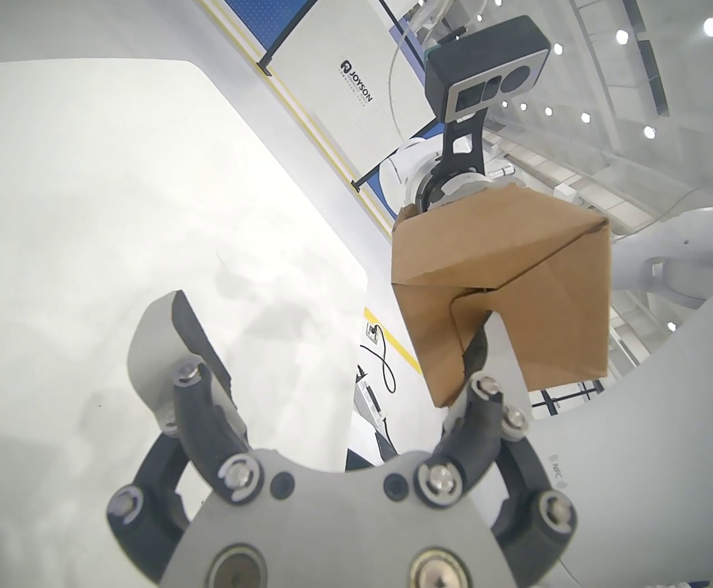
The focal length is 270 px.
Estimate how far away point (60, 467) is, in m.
0.158
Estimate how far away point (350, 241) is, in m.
2.289
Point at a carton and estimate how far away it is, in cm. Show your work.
Pixel: (518, 279)
Opposite edges: (400, 308), (610, 271)
Apparent span = √((610 − 400)² + (308 − 271)²) = 213 px
True span ≈ 8.2 cm
Distance from the camera = focal length × true span / apparent span = 270 × 8.2 / 213 = 10.4 cm
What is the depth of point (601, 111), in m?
3.793
